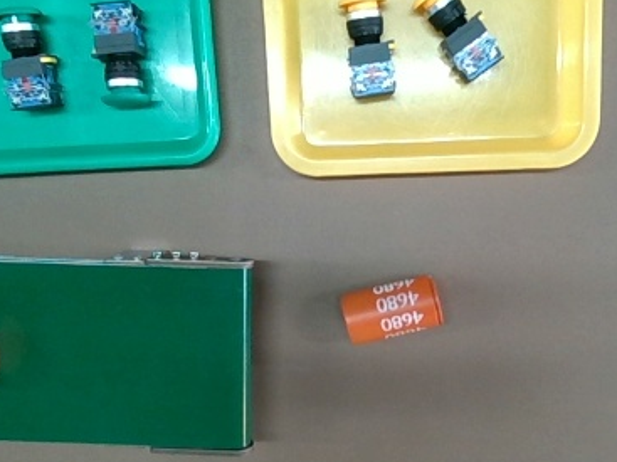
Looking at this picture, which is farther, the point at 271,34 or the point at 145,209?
the point at 145,209

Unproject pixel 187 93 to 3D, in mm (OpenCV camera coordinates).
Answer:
(-101, -115, 565)

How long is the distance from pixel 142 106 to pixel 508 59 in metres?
0.31

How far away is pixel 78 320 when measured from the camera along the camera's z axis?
52.5 centimetres

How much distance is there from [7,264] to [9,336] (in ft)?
0.19

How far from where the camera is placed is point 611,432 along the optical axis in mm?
562

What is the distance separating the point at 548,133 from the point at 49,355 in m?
0.45

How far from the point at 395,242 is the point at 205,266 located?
0.16 meters

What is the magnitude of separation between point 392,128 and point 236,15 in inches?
6.24

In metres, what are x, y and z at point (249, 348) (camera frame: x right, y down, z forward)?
(-0.047, 0.095, 0.523)

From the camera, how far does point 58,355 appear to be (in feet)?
1.74

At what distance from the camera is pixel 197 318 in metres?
0.52

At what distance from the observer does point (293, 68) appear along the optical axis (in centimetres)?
54.8

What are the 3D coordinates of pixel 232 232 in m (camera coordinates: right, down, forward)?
(-0.065, 0.002, 0.575)

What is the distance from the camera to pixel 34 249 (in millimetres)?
593

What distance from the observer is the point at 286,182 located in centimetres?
56.5

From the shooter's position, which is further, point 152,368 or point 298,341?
point 298,341

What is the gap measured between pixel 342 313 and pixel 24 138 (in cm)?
31.2

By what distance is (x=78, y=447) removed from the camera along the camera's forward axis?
0.61 metres

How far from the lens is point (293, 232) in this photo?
0.57 meters

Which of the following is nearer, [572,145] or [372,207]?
[572,145]
